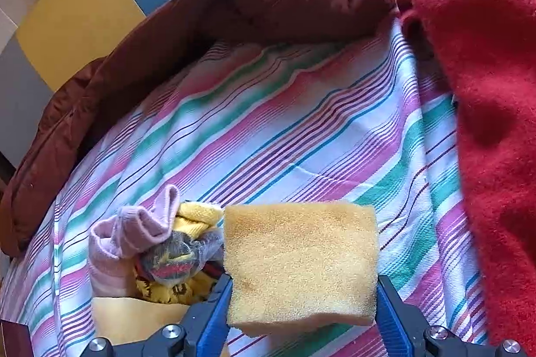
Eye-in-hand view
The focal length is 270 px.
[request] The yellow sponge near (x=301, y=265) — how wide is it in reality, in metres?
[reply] 0.065 m
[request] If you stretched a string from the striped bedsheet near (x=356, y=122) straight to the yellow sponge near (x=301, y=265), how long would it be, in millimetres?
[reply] 115 mm
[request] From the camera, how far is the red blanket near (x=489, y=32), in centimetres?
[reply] 10.1 cm
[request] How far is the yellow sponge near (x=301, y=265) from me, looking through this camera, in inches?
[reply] 4.2 in
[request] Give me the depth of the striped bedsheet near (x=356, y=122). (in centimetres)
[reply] 17.7 cm
